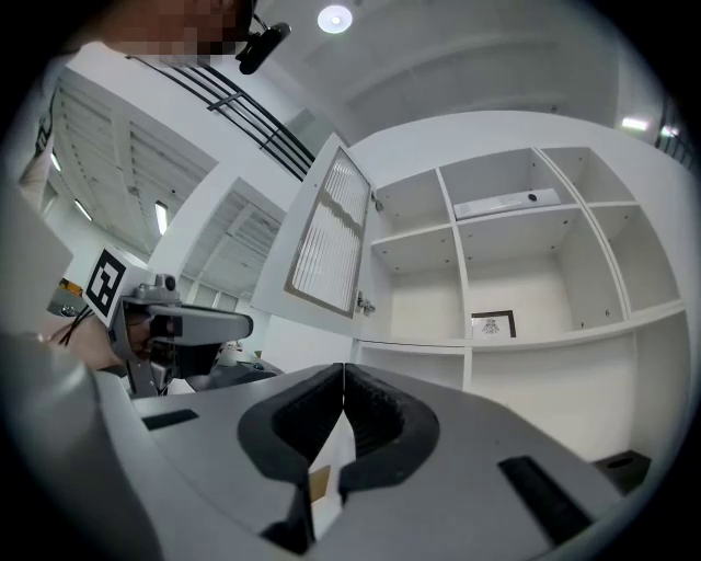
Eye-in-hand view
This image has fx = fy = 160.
Input: between pixel [370, 127] and pixel [283, 242] which is further from camera
Output: pixel [370, 127]
Input: For this image, is the camera closer to pixel [257, 371] or not, when compared with pixel [233, 270]? Reply YES or NO.
Output: YES
Input: Does the camera see pixel [445, 179] at a greater distance than pixel [337, 307]? Reply YES or NO.
Output: YES
